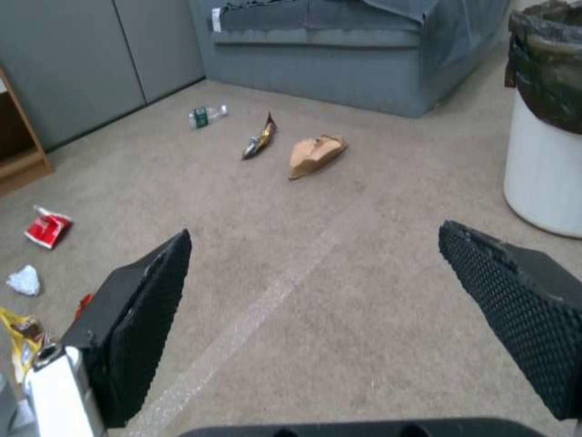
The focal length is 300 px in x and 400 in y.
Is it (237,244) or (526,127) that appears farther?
(237,244)

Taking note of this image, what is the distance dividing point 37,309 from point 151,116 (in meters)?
1.00

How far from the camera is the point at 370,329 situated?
47.0cm

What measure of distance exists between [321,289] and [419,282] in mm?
170

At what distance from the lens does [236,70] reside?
155.2 cm

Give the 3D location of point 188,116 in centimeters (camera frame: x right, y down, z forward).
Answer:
(-46.1, -35.9, 136.0)

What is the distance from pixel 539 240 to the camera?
53.6cm

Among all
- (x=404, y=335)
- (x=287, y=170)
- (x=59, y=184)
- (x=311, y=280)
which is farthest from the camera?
(x=59, y=184)

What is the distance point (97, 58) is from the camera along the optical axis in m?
1.44

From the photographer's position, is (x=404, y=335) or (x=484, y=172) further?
(x=484, y=172)

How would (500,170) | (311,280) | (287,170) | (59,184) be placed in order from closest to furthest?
(311,280) < (500,170) < (287,170) < (59,184)

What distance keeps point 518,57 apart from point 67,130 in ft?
5.68

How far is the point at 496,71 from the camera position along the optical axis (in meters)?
1.14

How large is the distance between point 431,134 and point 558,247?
42.9cm

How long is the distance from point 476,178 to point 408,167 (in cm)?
15.3

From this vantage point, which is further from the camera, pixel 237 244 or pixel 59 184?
pixel 59 184

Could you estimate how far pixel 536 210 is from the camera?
0.54 meters

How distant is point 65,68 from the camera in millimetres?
1358

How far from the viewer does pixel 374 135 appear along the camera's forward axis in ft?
3.04

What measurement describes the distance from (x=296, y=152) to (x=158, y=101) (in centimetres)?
119.8

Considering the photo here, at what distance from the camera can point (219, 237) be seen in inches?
27.52

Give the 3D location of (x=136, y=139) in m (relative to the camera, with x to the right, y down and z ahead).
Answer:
(-0.656, -0.263, 1.277)

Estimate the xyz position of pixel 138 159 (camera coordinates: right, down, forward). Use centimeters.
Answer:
(-57.0, -17.2, 112.3)
